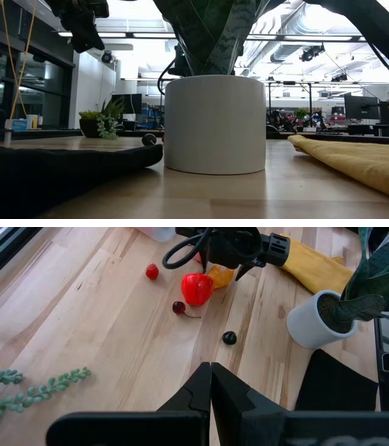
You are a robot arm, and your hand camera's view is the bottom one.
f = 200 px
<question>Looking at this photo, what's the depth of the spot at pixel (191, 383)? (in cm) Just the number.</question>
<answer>7.8</answer>
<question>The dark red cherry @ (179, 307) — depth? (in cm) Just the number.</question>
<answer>33.5</answer>
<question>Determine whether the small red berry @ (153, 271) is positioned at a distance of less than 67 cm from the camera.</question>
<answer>Yes.</answer>
